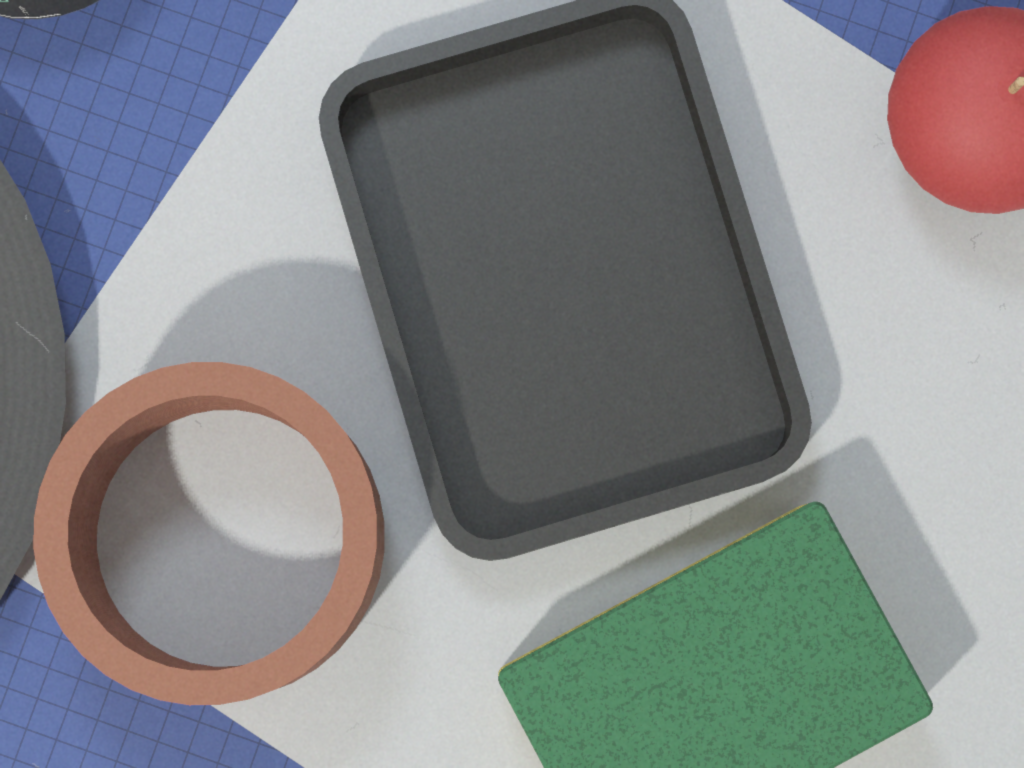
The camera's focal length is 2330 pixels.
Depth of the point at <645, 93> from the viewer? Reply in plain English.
The z-distance from the camera to the point at <645, 93> is 70.1 centimeters.
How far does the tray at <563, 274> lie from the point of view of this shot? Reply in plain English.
The camera is separated from the tray at <563, 274> by 69.5 centimeters.
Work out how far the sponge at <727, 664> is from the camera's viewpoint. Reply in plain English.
Seen from the camera, the sponge at <727, 664> lies at a depth of 65.7 centimeters.
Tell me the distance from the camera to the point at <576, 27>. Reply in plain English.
The camera sees the point at <576, 27> at a depth of 69.6 centimeters.
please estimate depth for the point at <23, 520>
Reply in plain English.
The range from the camera to the point at <23, 520> is 67.4 centimeters.
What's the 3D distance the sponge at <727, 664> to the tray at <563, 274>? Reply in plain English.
The estimated distance from the tray at <563, 274> to the sponge at <727, 664> is 12.7 centimeters.
